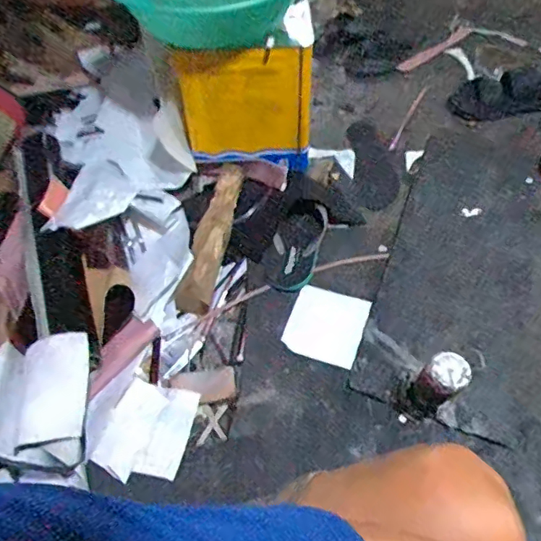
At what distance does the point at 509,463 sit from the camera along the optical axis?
2.405ft

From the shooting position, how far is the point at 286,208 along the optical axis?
963 millimetres

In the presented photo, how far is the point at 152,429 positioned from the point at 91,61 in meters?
0.900

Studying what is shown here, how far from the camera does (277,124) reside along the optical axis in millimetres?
1031

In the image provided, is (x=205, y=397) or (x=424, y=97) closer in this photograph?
(x=205, y=397)

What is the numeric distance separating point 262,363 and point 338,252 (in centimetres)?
23.9

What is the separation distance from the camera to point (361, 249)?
0.920 m

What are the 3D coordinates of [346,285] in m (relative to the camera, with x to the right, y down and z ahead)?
(0.134, 0.026, 0.904)

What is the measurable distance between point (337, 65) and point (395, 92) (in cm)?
14.9

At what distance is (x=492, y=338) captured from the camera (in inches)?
32.35

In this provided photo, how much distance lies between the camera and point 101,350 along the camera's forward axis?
2.585ft

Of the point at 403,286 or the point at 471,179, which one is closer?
the point at 403,286

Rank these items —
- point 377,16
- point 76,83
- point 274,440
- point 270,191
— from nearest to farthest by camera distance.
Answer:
point 274,440 → point 270,191 → point 76,83 → point 377,16

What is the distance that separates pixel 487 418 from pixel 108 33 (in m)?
1.176

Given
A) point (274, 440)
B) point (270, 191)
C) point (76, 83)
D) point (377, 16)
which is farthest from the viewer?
point (377, 16)

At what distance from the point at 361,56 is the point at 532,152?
1.459ft

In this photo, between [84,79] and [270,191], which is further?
[84,79]

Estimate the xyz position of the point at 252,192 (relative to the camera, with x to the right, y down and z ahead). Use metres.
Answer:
(-0.033, -0.146, 0.969)

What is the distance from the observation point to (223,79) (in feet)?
2.935

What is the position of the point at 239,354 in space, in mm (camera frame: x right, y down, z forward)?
(-50, 135, 833)

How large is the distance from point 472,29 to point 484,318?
2.731 ft

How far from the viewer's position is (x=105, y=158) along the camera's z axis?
110.0 cm

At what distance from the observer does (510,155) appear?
1056 mm
